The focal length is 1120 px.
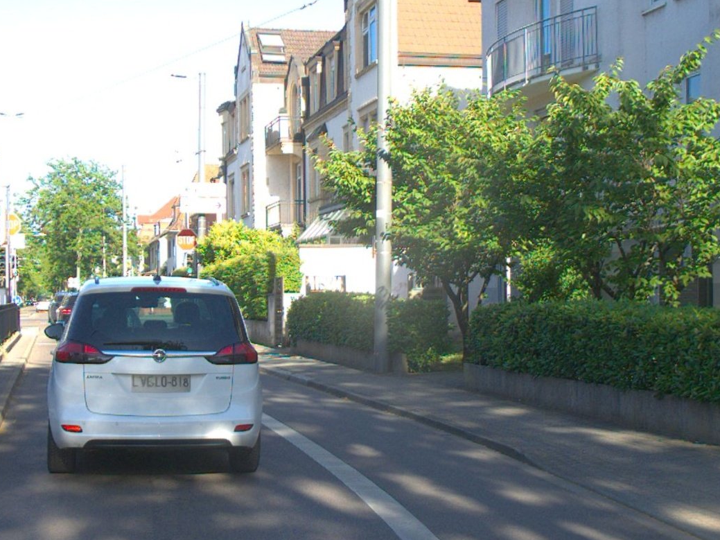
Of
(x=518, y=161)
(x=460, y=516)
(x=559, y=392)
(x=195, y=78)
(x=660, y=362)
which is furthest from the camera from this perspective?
(x=195, y=78)

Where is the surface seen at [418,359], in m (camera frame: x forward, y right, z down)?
(20.02, 1.03, 1.52)

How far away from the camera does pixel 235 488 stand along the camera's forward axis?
28.8 ft

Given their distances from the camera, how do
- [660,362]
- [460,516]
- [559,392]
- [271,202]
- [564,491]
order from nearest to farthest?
[460,516] < [564,491] < [660,362] < [559,392] < [271,202]

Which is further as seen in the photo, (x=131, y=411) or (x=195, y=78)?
(x=195, y=78)

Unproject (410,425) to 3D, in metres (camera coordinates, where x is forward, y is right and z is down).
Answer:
(13.45, 0.60, 1.78)

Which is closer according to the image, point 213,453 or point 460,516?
point 460,516

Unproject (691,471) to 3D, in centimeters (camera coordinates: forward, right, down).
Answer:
(968, 279, 162)

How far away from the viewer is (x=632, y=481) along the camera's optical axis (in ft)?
30.9

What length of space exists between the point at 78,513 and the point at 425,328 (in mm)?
12653

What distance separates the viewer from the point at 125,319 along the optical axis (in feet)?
28.4

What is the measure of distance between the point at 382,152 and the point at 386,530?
44.3 feet

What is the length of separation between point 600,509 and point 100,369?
12.7 feet

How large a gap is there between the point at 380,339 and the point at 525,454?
377 inches

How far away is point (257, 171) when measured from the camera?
172ft

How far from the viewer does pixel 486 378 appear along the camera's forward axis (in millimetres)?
16388

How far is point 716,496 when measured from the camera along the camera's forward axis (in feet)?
28.0

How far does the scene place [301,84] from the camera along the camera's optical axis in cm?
4992

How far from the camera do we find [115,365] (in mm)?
8561

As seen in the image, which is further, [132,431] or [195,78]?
[195,78]

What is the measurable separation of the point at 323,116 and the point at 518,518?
129 feet

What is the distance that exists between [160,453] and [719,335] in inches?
214

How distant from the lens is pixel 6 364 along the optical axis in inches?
877
